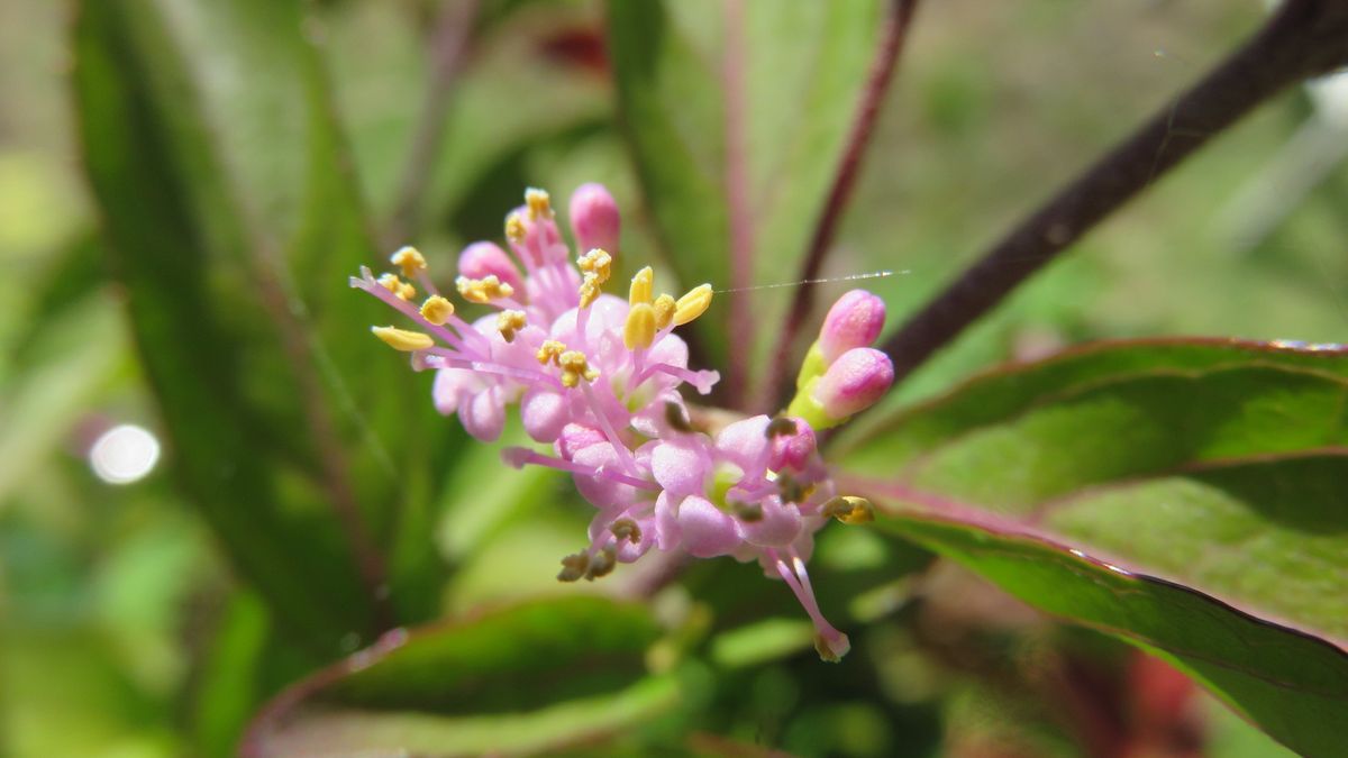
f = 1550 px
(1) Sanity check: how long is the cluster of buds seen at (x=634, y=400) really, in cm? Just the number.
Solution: 2.1
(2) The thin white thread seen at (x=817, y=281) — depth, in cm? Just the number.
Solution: 7.5
